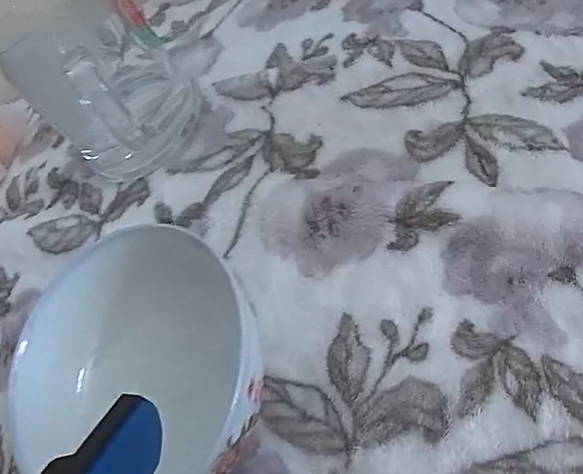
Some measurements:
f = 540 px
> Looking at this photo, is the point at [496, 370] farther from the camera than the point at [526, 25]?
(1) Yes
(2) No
2
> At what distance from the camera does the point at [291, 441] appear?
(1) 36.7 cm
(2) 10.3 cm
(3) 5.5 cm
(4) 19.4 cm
4
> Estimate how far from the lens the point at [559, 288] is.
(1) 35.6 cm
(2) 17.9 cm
2
